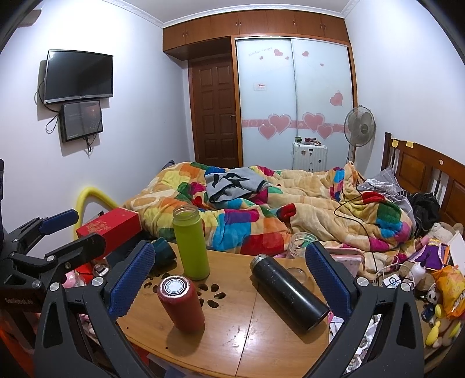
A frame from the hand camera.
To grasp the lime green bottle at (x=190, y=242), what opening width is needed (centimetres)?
around 6.2 centimeters
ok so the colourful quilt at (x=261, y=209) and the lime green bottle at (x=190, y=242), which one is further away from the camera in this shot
the colourful quilt
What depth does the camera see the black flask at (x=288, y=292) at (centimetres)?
around 28.9 centimeters
